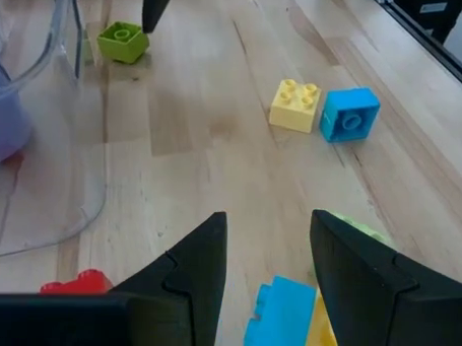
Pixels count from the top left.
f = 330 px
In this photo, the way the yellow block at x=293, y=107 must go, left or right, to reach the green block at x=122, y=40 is left.
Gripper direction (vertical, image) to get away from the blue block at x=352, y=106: down.
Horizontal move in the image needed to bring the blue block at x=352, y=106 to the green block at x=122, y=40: left.
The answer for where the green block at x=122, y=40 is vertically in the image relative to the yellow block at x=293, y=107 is up.
